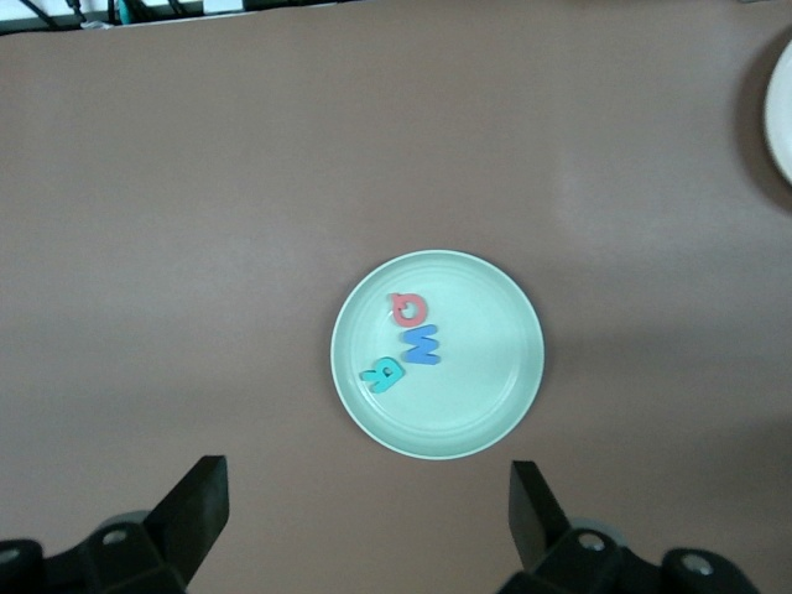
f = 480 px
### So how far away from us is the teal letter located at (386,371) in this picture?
About 0.471 metres

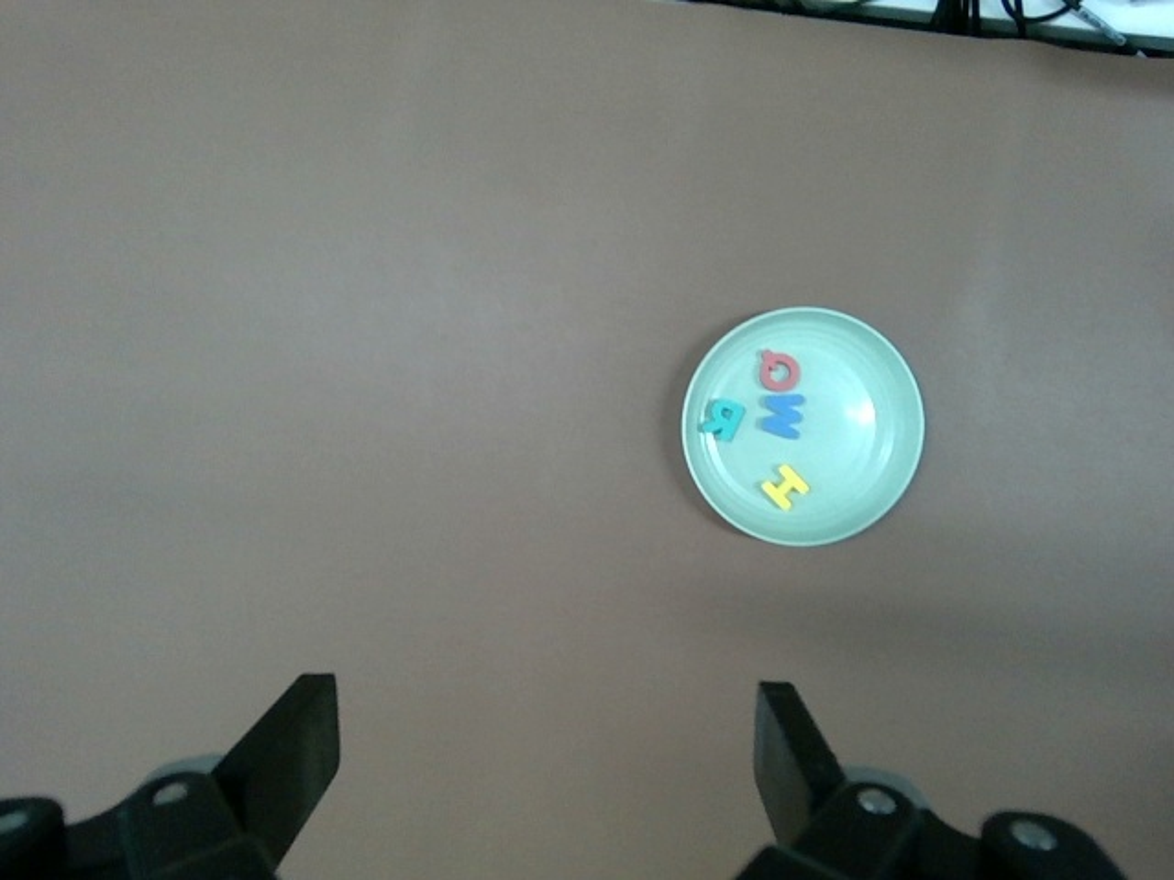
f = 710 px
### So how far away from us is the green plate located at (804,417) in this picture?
About 0.612 metres

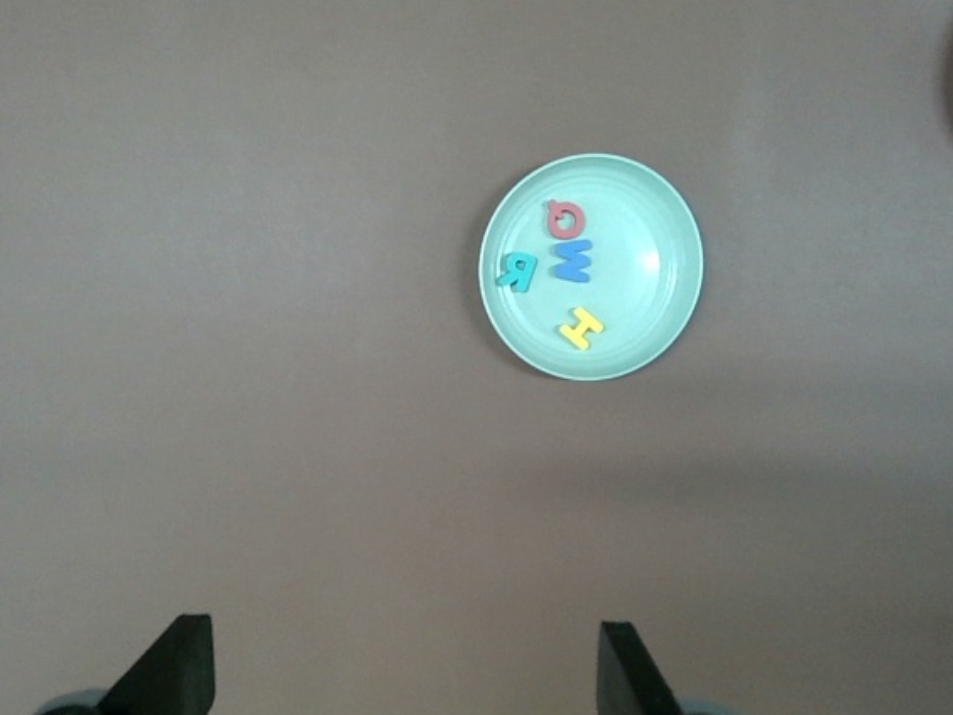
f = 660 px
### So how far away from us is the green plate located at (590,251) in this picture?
About 0.601 metres

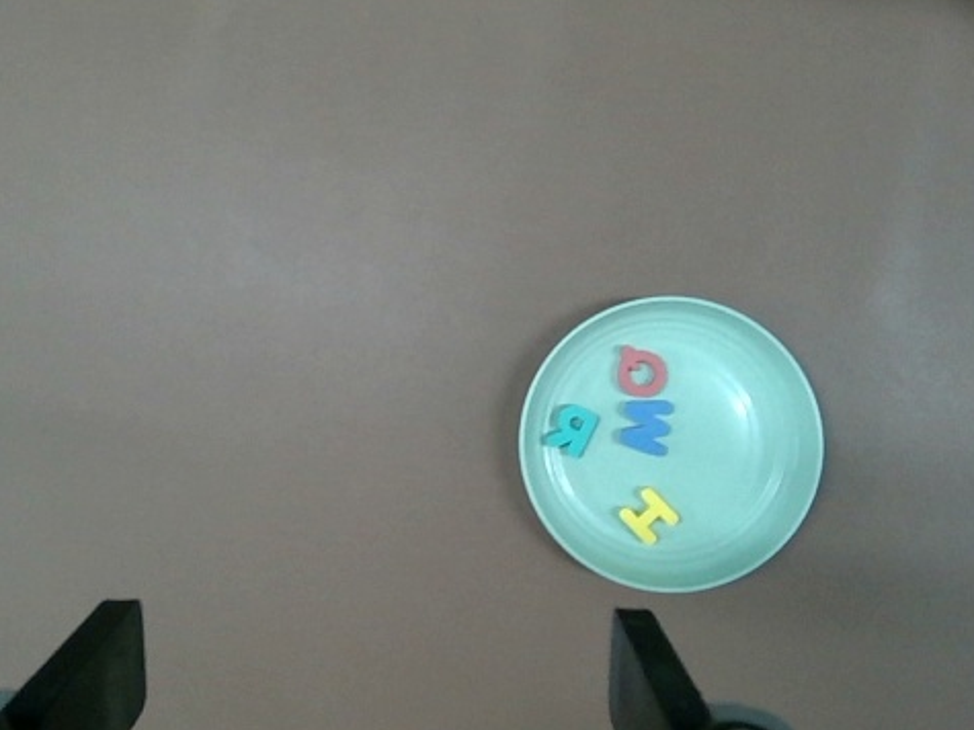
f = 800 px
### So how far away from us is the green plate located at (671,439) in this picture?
About 0.553 metres

